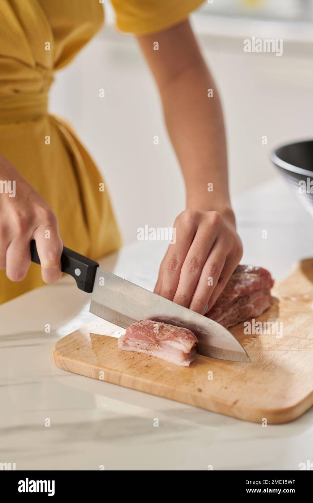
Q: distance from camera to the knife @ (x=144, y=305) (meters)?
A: 0.846
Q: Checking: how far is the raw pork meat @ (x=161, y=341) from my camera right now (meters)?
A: 0.803
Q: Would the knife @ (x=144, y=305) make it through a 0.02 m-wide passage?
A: No
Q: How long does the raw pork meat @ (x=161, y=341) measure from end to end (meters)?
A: 0.072
